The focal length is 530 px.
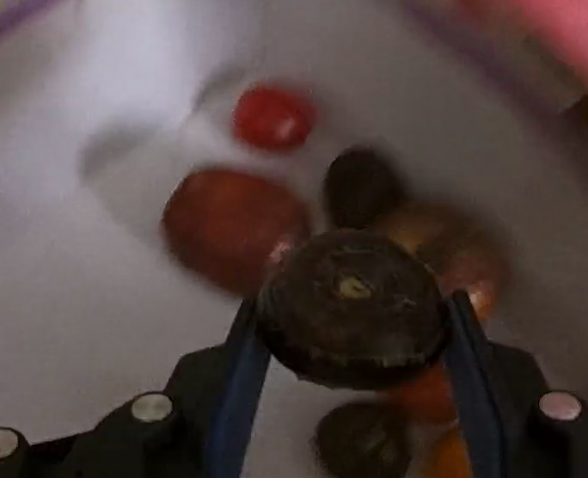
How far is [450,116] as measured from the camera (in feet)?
0.634

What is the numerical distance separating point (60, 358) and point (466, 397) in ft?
0.636

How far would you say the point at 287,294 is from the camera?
0.360 ft

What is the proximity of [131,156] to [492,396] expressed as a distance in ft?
0.728

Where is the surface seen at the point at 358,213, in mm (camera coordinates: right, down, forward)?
(29, -11, 239)

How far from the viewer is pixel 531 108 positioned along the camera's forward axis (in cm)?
16.2

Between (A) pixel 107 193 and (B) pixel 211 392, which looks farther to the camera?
(A) pixel 107 193

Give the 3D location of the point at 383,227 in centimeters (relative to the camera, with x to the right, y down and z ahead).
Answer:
(3.5, -0.4, 20.8)

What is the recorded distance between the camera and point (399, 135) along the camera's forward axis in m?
0.225

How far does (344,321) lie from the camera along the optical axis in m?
0.104

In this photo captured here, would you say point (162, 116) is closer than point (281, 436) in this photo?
No

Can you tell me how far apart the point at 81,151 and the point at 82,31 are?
0.218ft

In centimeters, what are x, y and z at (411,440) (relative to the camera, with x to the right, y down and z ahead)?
(4.9, 8.9, 21.5)

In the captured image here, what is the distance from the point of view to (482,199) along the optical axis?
20.8 centimetres

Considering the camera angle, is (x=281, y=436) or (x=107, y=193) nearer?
(x=281, y=436)

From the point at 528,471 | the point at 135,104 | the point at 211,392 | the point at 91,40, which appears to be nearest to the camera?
the point at 528,471

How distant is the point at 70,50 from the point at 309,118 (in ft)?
0.390

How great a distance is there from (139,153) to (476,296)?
0.175 meters

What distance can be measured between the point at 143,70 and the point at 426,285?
174mm

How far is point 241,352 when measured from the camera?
10.0 centimetres

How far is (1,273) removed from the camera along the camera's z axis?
0.764ft

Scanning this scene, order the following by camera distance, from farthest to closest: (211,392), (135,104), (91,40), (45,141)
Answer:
(135,104) > (45,141) > (91,40) > (211,392)

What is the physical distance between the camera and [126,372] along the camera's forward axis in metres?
0.225
